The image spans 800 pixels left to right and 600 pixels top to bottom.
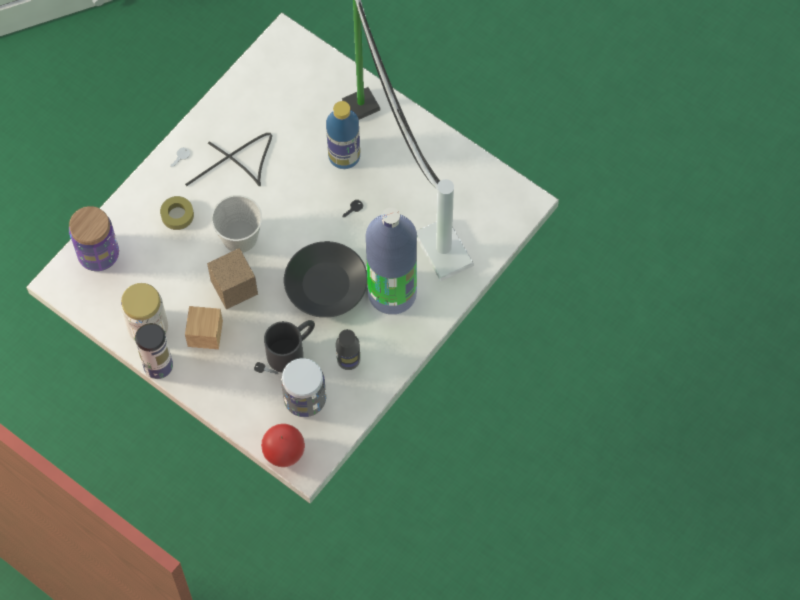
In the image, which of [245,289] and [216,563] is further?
[216,563]

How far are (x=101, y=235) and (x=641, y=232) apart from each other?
55.98 inches

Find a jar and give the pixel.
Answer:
(142, 308)

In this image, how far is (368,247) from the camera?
11.842ft

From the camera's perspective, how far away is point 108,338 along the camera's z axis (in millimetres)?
3793

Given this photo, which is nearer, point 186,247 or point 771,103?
point 186,247

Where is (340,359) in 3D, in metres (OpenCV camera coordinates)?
(-0.104, 0.104, 3.732)

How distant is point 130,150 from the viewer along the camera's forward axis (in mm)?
4780

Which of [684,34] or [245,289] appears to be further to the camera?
[684,34]

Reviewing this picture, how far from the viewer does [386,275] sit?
3659mm

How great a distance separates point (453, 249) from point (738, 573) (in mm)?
1031

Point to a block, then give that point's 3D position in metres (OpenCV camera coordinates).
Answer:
(203, 327), at (-0.345, 0.048, 3.740)

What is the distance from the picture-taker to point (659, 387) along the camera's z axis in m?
4.540

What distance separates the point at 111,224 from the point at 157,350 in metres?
0.270

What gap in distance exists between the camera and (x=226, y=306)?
3.803 metres

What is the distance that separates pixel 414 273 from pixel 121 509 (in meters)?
1.062

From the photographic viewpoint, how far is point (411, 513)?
4428mm

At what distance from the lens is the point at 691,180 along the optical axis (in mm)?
4743

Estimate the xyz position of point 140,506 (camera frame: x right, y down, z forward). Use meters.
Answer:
(-0.541, 0.431, 4.437)
